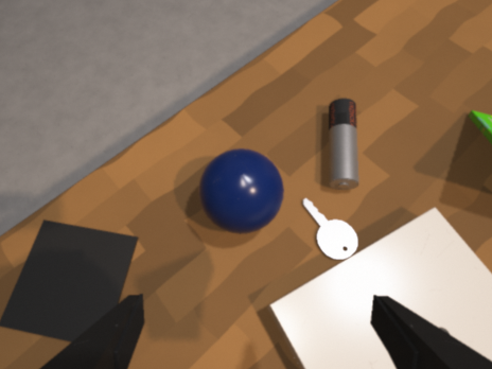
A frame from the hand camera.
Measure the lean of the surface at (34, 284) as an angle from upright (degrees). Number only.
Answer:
90
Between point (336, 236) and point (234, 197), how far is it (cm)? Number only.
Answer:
9
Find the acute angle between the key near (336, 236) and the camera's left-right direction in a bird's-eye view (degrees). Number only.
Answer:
35
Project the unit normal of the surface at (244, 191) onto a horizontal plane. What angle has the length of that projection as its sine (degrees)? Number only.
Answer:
23
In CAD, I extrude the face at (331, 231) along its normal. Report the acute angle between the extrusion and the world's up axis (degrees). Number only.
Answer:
0
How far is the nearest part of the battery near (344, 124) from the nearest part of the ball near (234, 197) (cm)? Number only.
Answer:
4
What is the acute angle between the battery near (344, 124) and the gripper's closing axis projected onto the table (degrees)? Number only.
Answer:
83
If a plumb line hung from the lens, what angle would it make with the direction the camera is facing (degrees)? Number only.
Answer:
23
